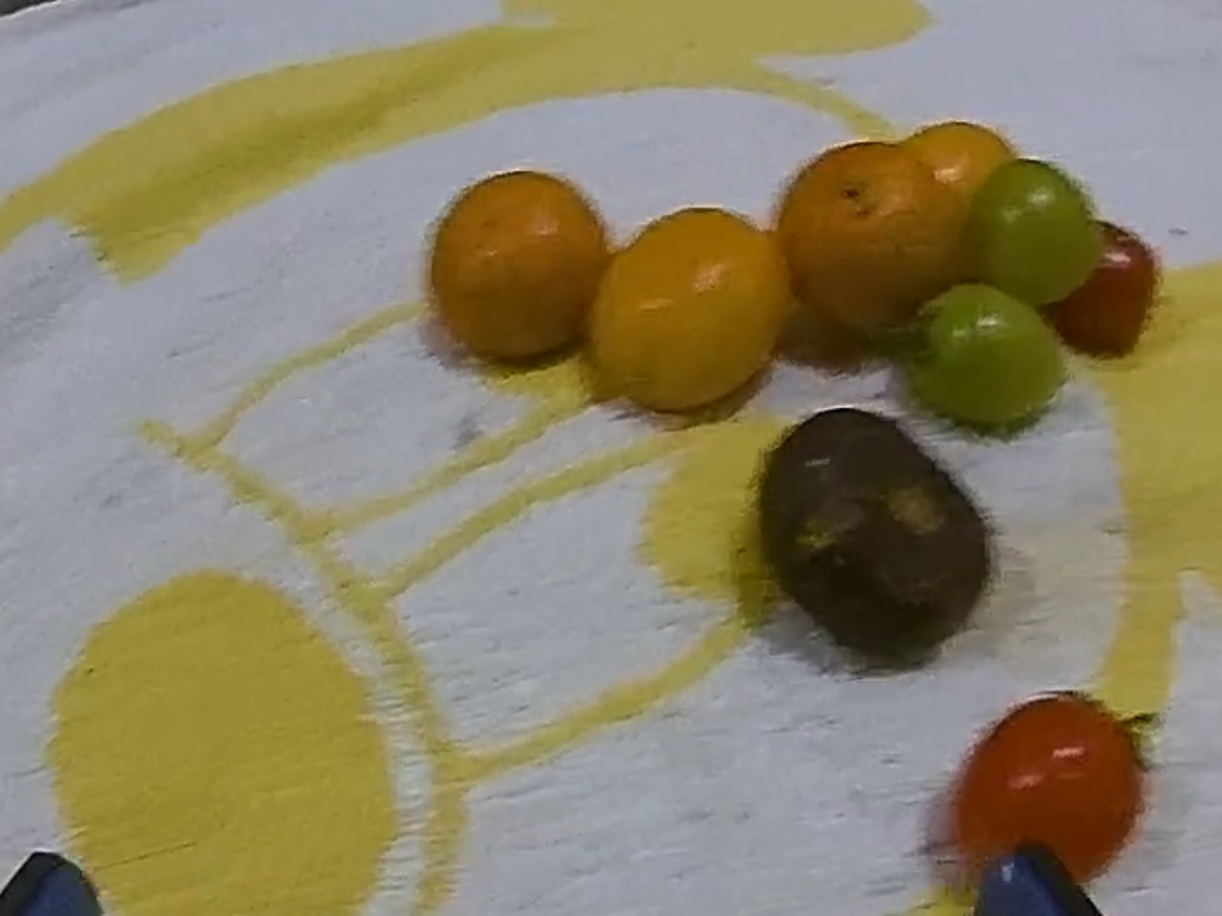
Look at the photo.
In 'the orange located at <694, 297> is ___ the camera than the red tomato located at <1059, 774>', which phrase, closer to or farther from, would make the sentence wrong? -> closer to
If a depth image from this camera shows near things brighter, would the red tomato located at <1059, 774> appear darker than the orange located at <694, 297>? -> no
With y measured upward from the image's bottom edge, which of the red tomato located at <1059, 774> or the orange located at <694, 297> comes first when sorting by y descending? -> the orange
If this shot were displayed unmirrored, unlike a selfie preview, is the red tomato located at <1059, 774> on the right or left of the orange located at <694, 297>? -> right
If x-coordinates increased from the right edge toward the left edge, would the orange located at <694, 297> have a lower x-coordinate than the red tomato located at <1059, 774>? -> no
